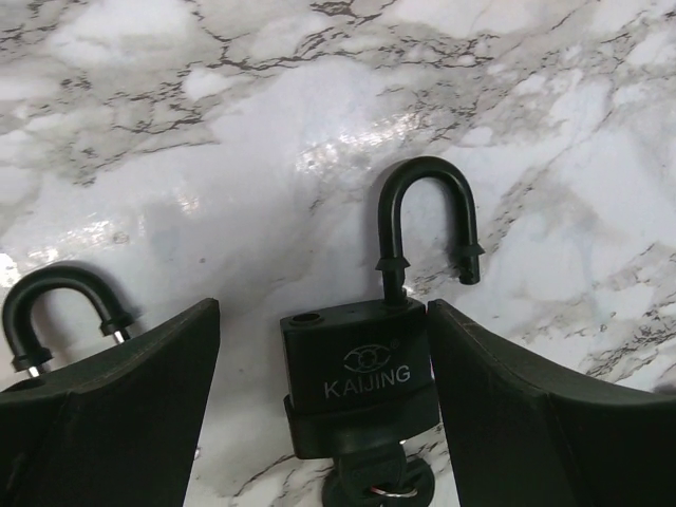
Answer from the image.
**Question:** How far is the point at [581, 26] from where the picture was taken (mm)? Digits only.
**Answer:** 166

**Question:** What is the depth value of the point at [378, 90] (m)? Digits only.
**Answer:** 0.153

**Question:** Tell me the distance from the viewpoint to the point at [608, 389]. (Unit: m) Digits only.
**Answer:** 0.072

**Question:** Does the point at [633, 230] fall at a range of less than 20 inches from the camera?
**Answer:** yes

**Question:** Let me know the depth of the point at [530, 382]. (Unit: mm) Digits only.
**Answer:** 76

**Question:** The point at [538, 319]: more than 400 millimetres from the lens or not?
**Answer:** no

